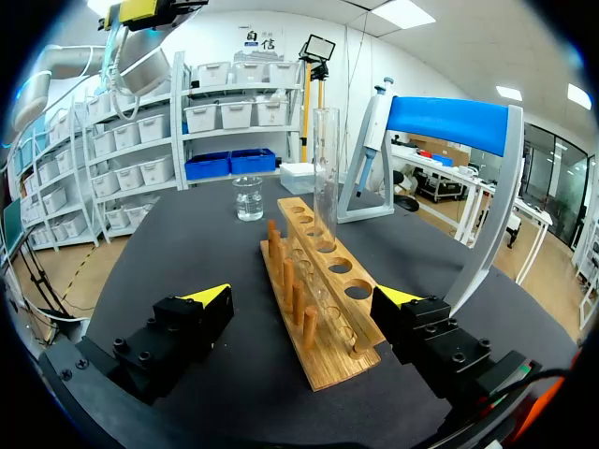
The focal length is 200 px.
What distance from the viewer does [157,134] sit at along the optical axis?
4.333 ft

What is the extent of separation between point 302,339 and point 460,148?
5.448 metres

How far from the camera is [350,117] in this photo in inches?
94.58

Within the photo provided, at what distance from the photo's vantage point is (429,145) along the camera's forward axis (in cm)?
256.0

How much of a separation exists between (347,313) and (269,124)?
1.779m

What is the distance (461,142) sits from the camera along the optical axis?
7.04 inches

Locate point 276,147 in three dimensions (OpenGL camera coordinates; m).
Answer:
(-0.328, 0.862, -2.275)

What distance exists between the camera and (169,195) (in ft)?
1.859

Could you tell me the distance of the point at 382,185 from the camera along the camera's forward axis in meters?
2.891

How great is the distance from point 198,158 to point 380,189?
255.2cm

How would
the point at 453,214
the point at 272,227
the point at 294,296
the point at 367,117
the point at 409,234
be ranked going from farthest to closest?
the point at 453,214, the point at 409,234, the point at 367,117, the point at 272,227, the point at 294,296

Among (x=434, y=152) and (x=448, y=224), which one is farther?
(x=434, y=152)

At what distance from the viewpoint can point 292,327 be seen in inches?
7.03

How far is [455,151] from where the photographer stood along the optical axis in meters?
2.304

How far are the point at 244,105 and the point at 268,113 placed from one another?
0.753 ft

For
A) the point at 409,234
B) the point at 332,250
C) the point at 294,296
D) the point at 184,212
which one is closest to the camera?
the point at 294,296

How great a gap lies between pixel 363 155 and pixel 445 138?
0.178 m

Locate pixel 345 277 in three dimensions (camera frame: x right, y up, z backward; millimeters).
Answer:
(33, -47, -149)

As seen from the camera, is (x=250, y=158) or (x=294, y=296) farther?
(x=250, y=158)

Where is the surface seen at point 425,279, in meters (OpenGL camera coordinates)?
(0.187, -0.093, -0.251)

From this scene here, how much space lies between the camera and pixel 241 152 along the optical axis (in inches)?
81.27

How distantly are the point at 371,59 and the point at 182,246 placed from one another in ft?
10.639

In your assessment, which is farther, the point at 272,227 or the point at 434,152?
the point at 434,152
